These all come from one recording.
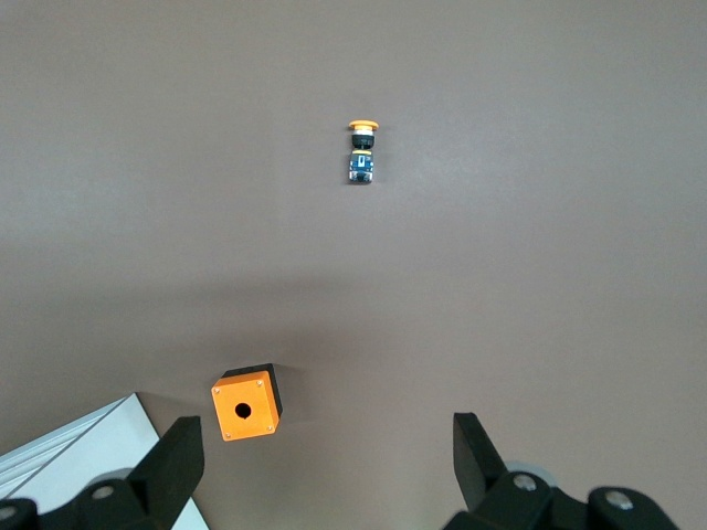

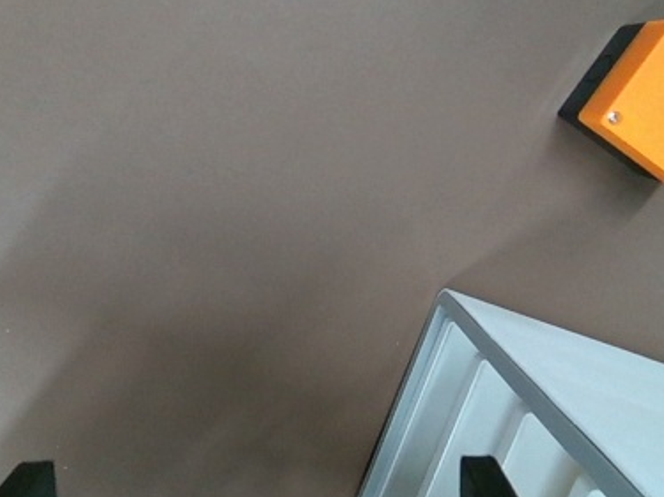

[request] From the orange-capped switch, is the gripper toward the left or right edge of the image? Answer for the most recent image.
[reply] Left
